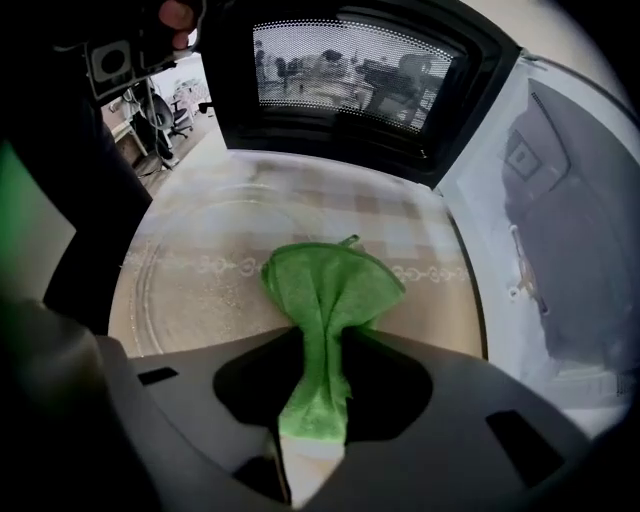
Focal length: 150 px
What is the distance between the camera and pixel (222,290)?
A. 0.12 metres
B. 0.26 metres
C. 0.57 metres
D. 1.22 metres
A. 0.12 metres

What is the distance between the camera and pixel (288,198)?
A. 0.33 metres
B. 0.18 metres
B. 0.18 metres

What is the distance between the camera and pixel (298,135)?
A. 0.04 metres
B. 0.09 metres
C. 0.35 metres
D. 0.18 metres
D. 0.18 metres

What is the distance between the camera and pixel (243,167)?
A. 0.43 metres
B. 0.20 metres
B. 0.20 metres

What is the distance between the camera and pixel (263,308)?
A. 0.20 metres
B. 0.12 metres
B. 0.12 metres

